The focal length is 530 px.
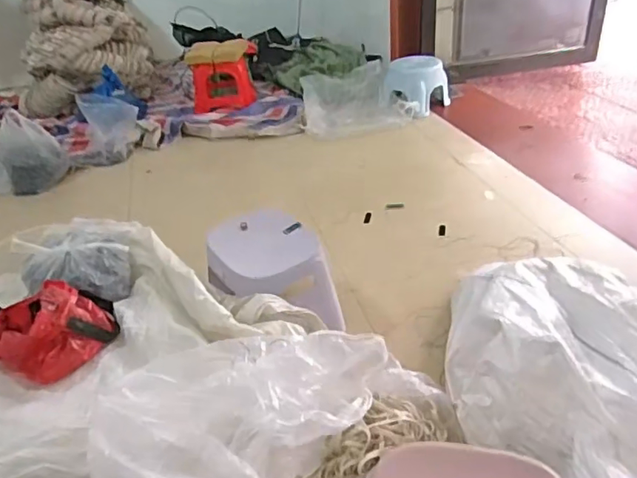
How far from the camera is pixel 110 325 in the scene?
1078 millimetres

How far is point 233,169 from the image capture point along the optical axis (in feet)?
7.39

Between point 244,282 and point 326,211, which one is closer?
point 244,282

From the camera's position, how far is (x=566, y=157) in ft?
6.49

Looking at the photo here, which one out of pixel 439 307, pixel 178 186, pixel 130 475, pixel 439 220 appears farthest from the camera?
pixel 178 186

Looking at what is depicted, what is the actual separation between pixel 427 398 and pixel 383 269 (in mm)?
635

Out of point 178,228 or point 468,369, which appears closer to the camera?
point 468,369

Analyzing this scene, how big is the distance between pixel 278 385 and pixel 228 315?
25.3cm

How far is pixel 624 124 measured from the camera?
7.517 ft

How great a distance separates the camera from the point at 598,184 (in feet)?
5.94

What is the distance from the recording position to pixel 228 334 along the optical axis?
1053 mm

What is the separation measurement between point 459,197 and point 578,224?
0.38 metres

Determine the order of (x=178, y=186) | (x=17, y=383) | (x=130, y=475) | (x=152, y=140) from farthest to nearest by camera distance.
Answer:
(x=152, y=140), (x=178, y=186), (x=17, y=383), (x=130, y=475)

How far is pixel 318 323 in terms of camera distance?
1168 millimetres

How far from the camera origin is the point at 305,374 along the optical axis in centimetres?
86.2

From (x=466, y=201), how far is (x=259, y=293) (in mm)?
912

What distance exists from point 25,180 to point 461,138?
69.03 inches

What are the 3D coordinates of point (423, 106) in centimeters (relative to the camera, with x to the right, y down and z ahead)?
(46.2, -58.5, 235.1)

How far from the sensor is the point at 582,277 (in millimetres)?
1067

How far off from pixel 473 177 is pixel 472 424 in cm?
112.2

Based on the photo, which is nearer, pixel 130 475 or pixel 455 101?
pixel 130 475

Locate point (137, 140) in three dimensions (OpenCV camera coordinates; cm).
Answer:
(-81.6, -44.5, 238.2)

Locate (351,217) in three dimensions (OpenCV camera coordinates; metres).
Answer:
(0.108, -0.071, 1.737)
